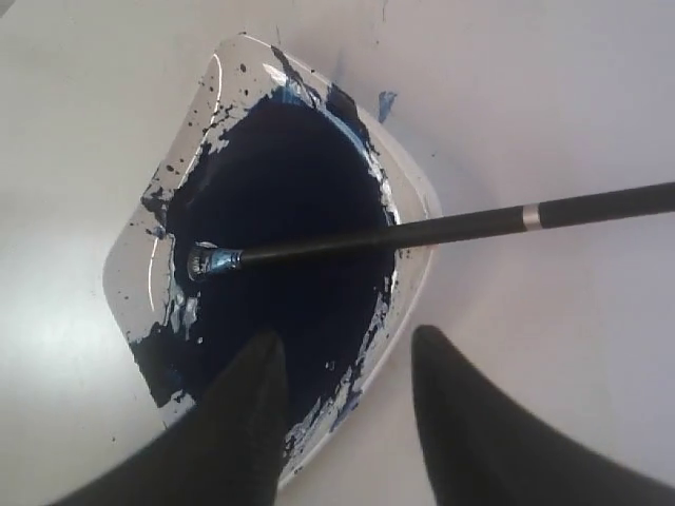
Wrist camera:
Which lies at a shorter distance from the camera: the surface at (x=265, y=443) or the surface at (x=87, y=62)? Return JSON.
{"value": "surface at (x=265, y=443)"}
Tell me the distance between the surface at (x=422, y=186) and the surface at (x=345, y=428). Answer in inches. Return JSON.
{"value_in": 5.3}
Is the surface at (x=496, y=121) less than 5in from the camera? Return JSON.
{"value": false}
